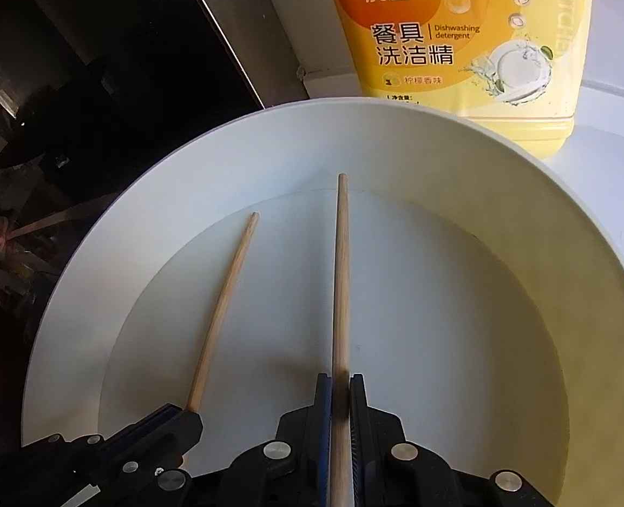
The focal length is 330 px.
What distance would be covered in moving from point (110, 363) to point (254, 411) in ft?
0.392

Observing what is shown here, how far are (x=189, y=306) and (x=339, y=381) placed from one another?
0.333 ft

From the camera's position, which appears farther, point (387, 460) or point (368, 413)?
point (368, 413)

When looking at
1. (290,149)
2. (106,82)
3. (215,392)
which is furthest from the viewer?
(106,82)

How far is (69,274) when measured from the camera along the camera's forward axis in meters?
0.163

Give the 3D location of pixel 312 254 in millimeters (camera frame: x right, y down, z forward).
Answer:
(0, 0, 170)

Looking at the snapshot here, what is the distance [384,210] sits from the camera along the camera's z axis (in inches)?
6.63

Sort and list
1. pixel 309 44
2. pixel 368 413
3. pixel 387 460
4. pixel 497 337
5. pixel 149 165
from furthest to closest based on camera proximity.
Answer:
pixel 149 165, pixel 309 44, pixel 497 337, pixel 368 413, pixel 387 460

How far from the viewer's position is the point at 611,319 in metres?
0.070

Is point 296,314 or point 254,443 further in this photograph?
point 296,314

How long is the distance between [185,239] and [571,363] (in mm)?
220

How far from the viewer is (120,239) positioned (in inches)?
7.16

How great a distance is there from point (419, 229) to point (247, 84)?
0.465ft

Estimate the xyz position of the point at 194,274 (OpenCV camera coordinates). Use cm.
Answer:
(-7.2, 1.1, 19.4)

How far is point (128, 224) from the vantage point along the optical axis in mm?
181

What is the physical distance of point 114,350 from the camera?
0.618 feet

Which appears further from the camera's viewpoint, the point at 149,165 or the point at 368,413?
the point at 149,165

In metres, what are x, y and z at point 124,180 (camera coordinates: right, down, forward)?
(-0.199, -0.085, 0.312)

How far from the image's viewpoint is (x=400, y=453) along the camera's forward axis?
0.067m

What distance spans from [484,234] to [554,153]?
0.363 feet

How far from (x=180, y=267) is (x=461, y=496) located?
19.3 cm

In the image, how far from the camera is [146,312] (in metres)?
0.193

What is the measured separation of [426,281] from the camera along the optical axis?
0.143m
